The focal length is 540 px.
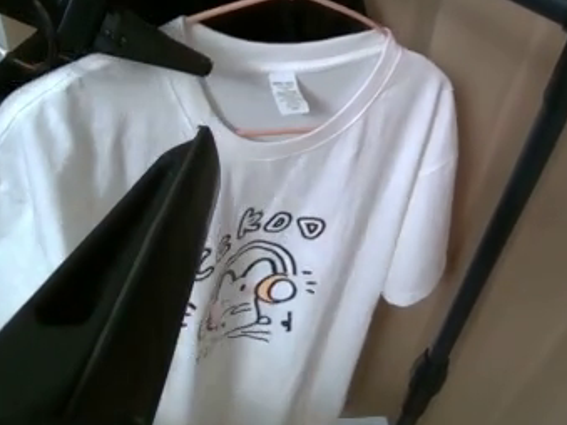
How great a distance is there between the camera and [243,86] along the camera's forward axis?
1.684 ft

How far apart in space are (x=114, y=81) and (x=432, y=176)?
358 mm

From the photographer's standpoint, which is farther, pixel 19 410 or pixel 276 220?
pixel 276 220

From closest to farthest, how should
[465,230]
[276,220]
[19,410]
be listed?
1. [19,410]
2. [276,220]
3. [465,230]

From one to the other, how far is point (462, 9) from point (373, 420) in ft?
3.17

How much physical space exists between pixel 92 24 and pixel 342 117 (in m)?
0.26

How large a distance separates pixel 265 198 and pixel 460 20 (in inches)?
13.34

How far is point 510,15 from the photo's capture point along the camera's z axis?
589 millimetres

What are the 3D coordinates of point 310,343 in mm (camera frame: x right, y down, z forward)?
(39, 174, 727)

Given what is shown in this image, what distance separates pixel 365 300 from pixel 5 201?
17.22 inches

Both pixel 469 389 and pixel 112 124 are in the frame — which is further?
pixel 469 389

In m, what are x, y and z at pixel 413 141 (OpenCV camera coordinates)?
(0.150, -0.081, 0.598)

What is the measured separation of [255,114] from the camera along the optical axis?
52.8 cm

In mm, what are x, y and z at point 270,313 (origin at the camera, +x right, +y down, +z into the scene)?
(-12, 126, 692)

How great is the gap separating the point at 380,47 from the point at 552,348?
54.5cm

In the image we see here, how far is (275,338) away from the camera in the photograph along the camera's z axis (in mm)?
715

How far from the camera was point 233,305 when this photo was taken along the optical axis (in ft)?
2.22

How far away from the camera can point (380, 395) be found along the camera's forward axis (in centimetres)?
121.5

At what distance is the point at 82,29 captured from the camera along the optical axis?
1.256 feet

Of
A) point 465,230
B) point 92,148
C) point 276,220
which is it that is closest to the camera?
point 92,148

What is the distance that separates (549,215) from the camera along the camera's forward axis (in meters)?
0.68

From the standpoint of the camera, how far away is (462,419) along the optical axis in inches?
40.37

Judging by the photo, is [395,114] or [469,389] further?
[469,389]
